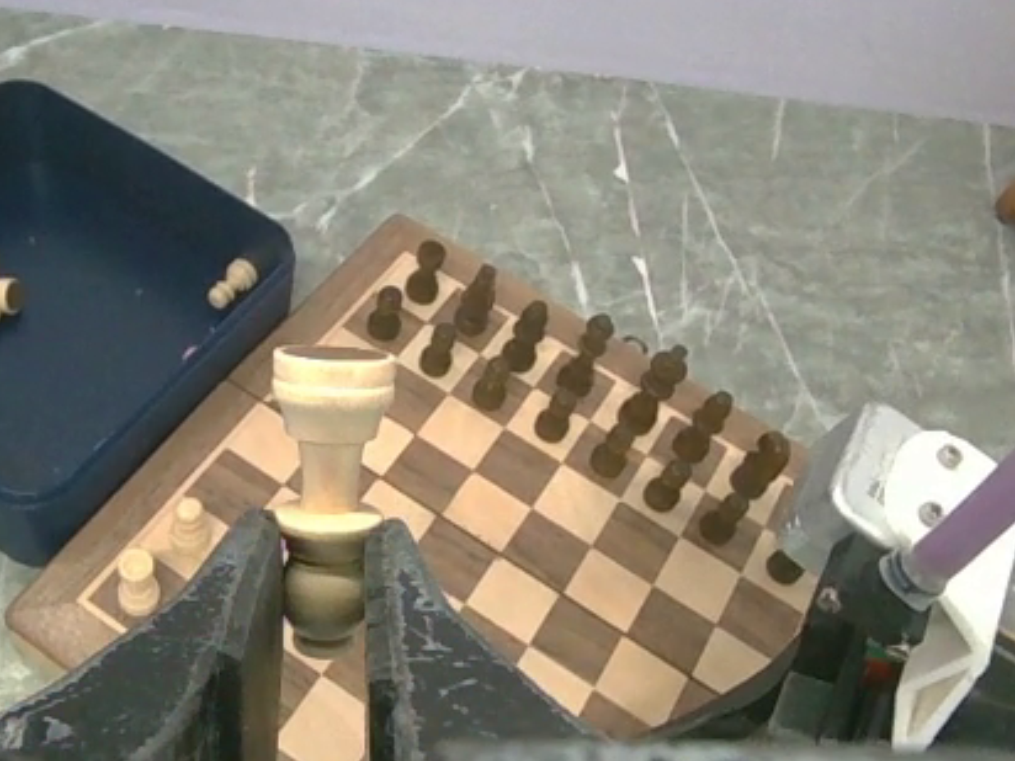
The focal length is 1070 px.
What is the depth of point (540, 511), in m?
0.47
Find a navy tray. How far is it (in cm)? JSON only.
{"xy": [13, 437], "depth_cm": 47.8}
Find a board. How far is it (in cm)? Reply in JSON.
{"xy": [636, 616], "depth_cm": 44.6}
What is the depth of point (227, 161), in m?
0.60
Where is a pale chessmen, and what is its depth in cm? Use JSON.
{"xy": [331, 382], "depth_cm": 13.6}
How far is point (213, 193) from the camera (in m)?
0.51
